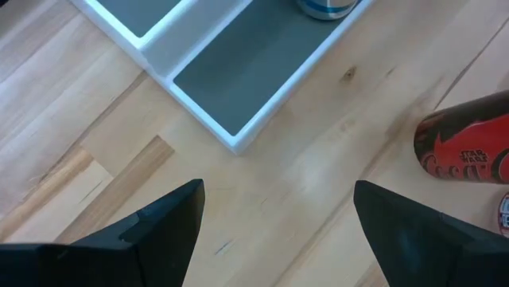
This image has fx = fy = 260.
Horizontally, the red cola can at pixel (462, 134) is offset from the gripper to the right.
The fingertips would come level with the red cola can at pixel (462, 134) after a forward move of 0.08m.
